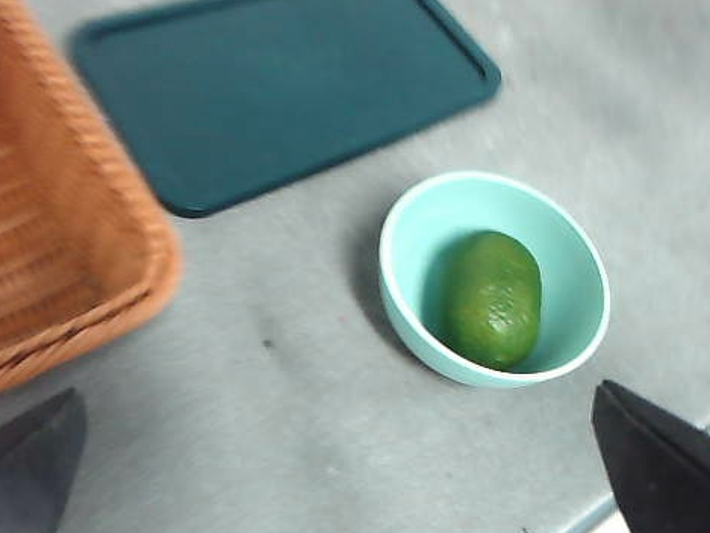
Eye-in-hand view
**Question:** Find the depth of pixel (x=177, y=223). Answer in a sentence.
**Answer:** Pixel (x=177, y=223) sits 38.6 cm from the camera.

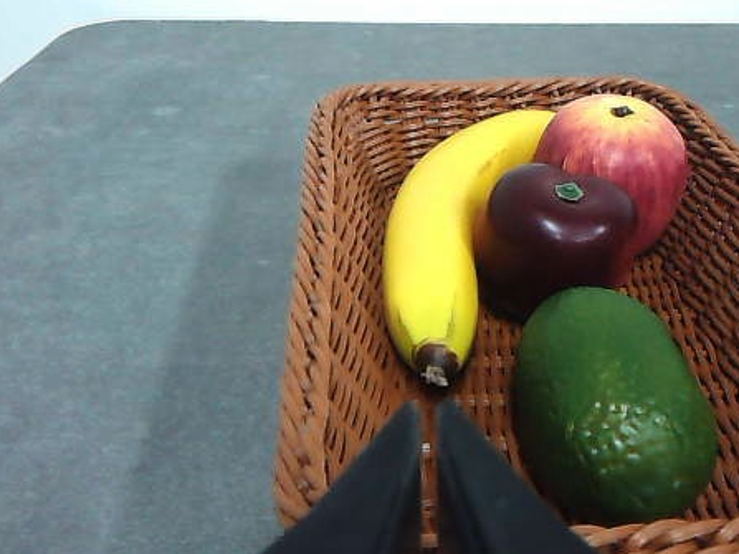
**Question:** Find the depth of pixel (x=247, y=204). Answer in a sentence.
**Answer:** Pixel (x=247, y=204) sits 41.8 cm from the camera.

